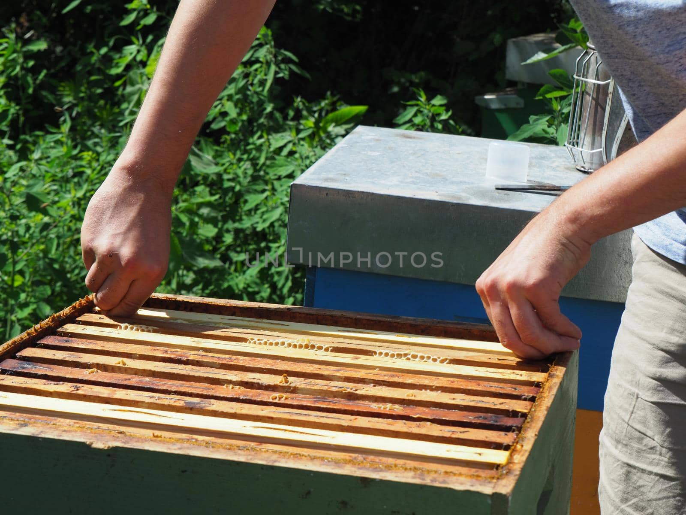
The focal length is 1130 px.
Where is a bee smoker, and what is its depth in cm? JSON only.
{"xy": [595, 115], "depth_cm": 173.5}
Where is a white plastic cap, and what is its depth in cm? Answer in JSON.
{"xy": [507, 161], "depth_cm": 169.5}
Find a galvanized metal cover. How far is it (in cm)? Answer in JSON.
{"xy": [430, 211], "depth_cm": 155.9}
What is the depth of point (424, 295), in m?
1.589
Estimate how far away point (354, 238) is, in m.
1.586
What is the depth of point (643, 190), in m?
1.212
